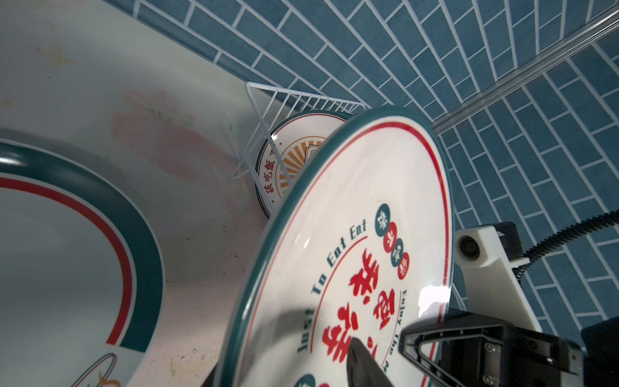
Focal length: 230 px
Of the surface at (x=548, y=361) and the surface at (x=174, y=167), the one in front from the camera's view is the surface at (x=548, y=361).
Of the surface at (x=176, y=98) and the surface at (x=62, y=320), the one nearer the lens is the surface at (x=62, y=320).
The camera is separated from the surface at (x=272, y=290) by 68 mm.
The z-distance from the camera to the surface at (x=383, y=69) is 554 mm.
In camera coordinates, the surface at (x=370, y=57) has a depth of 517 mm.
The surface at (x=62, y=320) and the surface at (x=272, y=290) are 194 mm apart.
